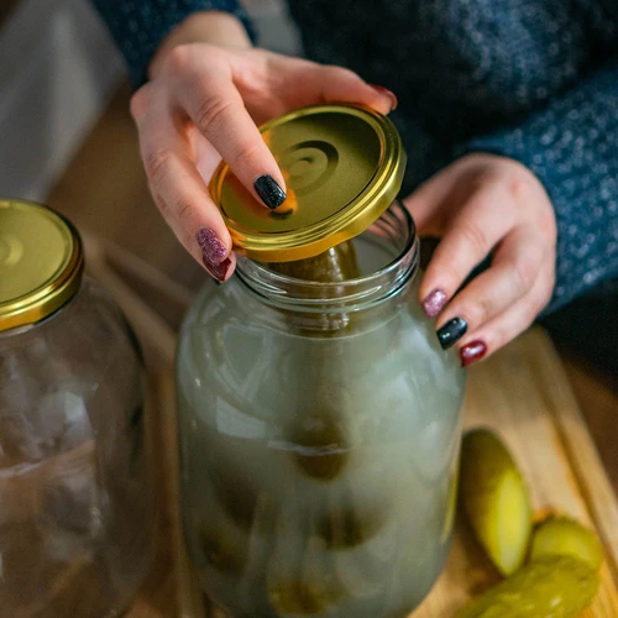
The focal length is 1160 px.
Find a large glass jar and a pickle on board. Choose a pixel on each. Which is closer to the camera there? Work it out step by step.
Large glass jar: at (318, 436), depth ≈ 48.8 cm
Pickle on board: at (496, 499), depth ≈ 57.9 cm
Compare the depths: 48.8 < 57.9
Closer: large glass jar
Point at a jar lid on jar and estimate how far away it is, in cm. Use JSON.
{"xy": [317, 182], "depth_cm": 47.2}
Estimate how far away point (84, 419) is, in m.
0.529
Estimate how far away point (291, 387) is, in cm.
49.0
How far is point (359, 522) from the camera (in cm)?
51.0
